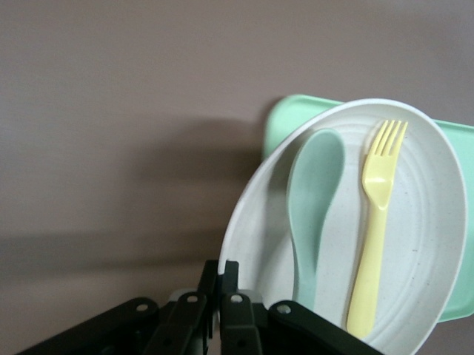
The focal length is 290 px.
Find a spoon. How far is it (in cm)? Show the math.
Pixel: (318, 164)
Edges: (294, 271), (325, 128)
Apparent span = √((325 - 294)² + (271 - 128)²) = 146 px
True span ≈ 9.0 cm
Depth = focal length × true span / apparent span = 290 × 9.0 / 146 = 17.9 cm
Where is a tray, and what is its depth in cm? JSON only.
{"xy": [295, 110], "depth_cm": 27.3}
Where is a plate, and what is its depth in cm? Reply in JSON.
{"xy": [425, 237], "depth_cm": 23.5}
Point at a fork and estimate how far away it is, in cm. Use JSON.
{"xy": [382, 157], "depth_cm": 20.7}
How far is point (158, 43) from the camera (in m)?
0.227
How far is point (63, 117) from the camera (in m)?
0.209
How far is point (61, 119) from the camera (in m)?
0.209
